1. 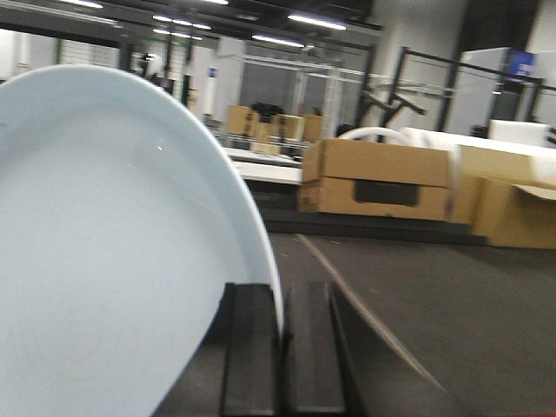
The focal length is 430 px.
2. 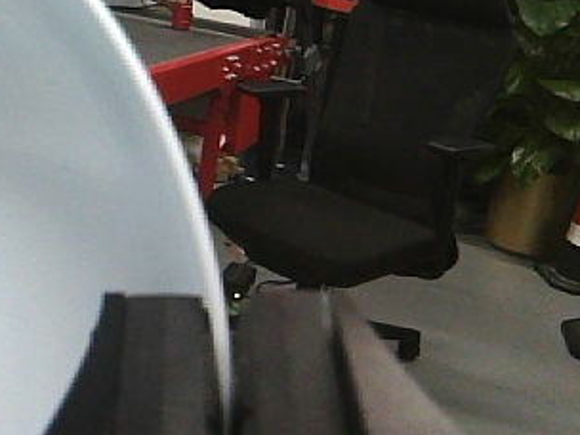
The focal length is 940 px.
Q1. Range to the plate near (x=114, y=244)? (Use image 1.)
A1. ~0.160m

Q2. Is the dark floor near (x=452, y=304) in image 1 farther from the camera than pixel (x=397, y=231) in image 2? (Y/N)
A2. N

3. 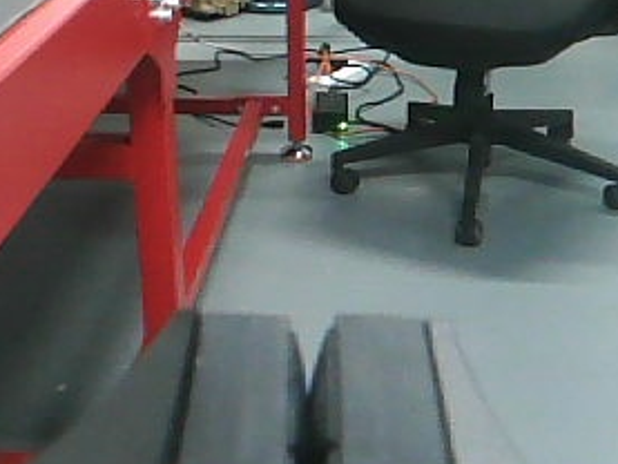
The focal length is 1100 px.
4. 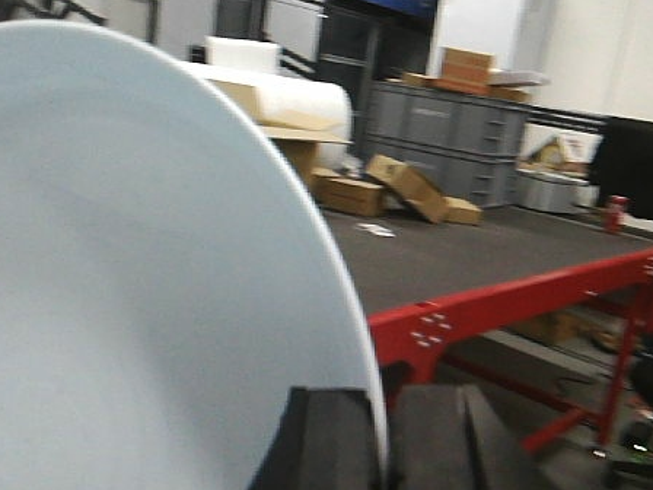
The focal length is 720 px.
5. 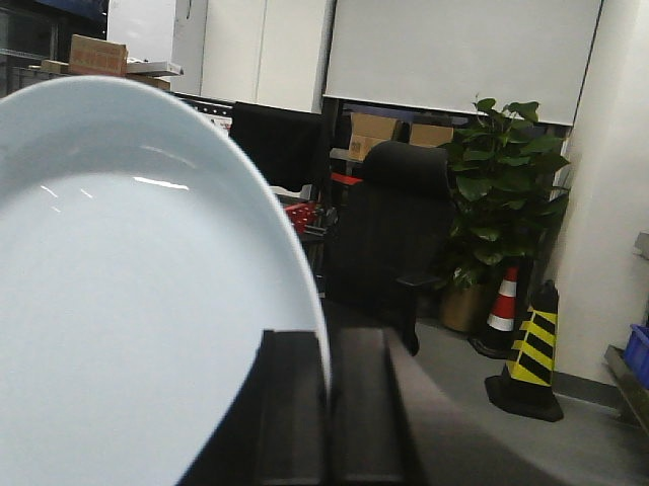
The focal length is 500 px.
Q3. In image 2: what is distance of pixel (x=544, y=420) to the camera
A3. ~2.379m

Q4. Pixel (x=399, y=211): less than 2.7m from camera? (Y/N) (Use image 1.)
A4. Y

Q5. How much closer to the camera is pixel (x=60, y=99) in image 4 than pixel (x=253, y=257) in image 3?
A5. 1.986m

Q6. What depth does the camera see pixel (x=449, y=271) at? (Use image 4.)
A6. ~1.641m

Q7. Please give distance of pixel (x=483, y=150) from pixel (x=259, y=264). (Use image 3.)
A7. ~0.546m

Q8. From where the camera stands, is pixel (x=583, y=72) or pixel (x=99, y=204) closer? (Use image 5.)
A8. pixel (x=99, y=204)

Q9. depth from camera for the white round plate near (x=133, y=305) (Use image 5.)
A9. ~0.159m

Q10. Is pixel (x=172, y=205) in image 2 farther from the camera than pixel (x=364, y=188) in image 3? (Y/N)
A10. N

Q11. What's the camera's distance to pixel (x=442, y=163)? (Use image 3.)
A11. ~2.573m

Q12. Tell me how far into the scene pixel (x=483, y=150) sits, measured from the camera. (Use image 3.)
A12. ~2.311m

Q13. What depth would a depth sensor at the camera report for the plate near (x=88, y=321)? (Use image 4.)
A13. ~0.180m

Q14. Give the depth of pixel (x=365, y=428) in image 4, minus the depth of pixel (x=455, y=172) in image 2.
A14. -2.048m

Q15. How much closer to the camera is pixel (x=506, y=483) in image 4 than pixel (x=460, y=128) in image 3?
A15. 2.277m

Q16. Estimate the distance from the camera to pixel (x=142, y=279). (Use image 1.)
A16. ~0.156m

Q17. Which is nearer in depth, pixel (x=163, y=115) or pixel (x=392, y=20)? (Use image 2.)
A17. pixel (x=163, y=115)

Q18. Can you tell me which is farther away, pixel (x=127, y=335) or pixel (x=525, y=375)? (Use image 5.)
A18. pixel (x=525, y=375)

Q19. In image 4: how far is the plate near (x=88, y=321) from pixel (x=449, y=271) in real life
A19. ~1.501m

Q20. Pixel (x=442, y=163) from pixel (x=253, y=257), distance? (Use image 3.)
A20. ~0.625m

